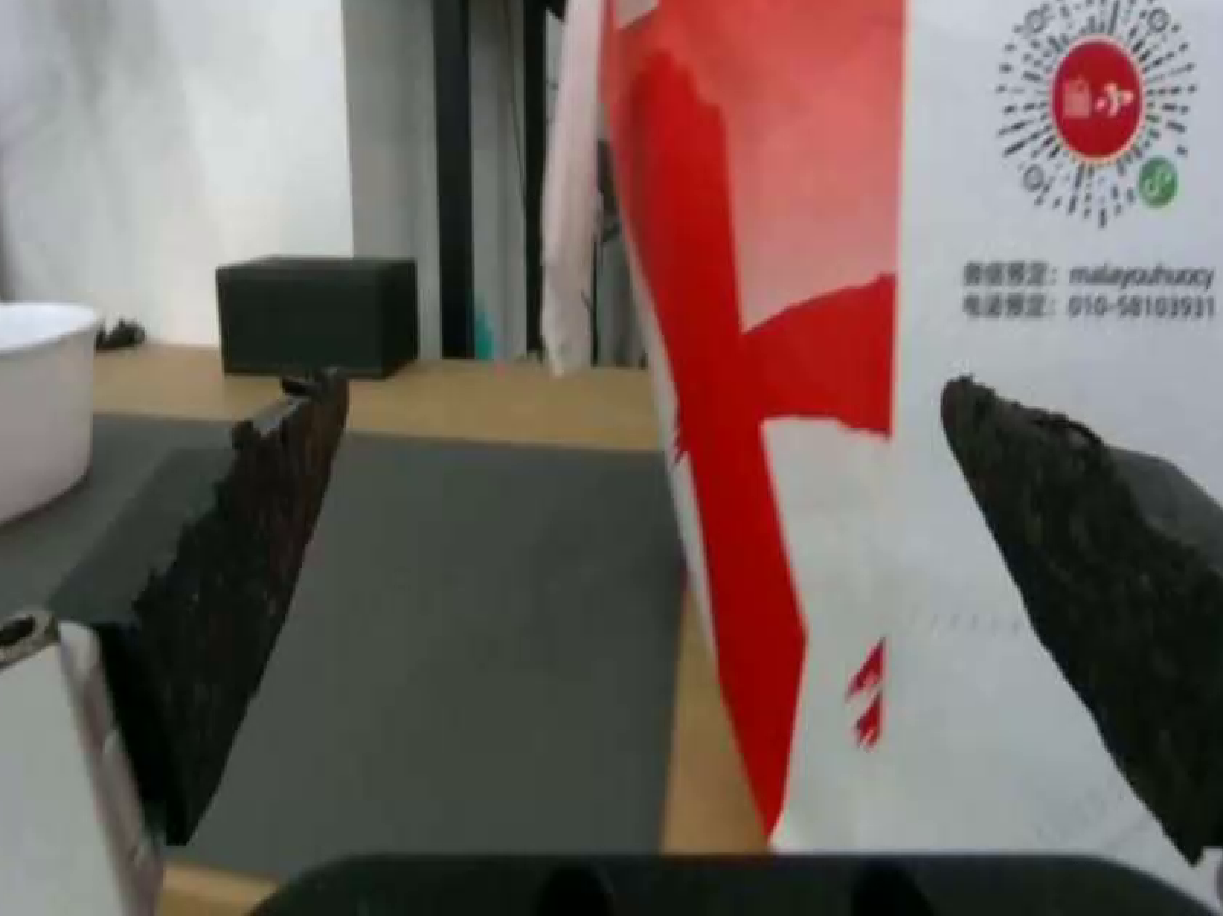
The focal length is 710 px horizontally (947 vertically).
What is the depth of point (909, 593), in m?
0.20
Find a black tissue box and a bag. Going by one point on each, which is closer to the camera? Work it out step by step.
Black tissue box: at (292, 315), depth ≈ 82.4 cm
Bag: at (937, 119), depth ≈ 18.0 cm
Compare the depths: 18.0 < 82.4
Closer: bag
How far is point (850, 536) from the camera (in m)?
0.20
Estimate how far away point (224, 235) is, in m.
0.97
